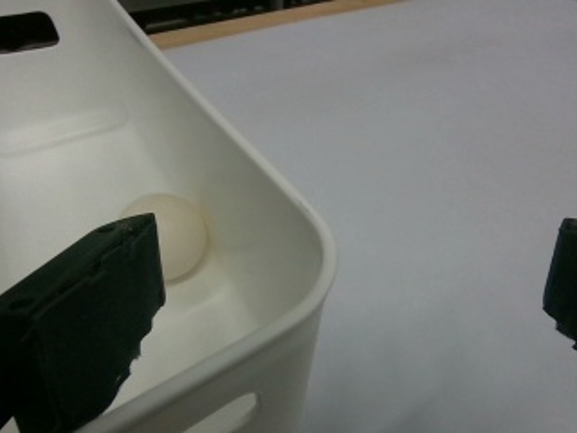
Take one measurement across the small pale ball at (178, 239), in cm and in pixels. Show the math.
True span ~ 4.1 cm
Opposite edges: (149, 195), (197, 267)
Span in pixels = sqrt((197 - 149)**2 + (267 - 195)**2) = 87 px
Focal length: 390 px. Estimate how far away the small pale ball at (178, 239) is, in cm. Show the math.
Distance = focal length * true span / span in pixels = 390 * 4.1 / 87 = 18.4 cm
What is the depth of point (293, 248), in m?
0.11
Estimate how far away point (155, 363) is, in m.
0.16
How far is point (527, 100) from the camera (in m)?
0.34
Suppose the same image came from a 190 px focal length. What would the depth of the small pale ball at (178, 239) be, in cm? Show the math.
Distance = focal length * true span / span in pixels = 190 * 4.1 / 87 = 9.0 cm
